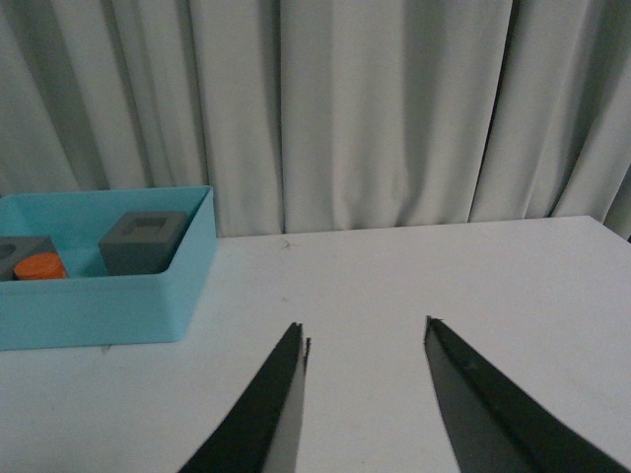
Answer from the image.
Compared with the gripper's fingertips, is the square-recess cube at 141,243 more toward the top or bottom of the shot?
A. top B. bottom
A
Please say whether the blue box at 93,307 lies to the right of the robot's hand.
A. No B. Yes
A
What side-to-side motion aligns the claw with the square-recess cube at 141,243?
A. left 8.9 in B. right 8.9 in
A
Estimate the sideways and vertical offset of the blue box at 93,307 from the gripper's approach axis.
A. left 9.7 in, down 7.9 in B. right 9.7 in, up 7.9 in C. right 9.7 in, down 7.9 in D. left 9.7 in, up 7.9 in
A
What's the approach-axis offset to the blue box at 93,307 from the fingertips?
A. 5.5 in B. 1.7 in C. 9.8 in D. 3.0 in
C
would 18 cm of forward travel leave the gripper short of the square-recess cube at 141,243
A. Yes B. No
A
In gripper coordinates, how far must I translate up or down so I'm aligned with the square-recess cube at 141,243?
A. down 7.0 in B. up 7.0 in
A
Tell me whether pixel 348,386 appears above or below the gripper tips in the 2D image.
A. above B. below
B
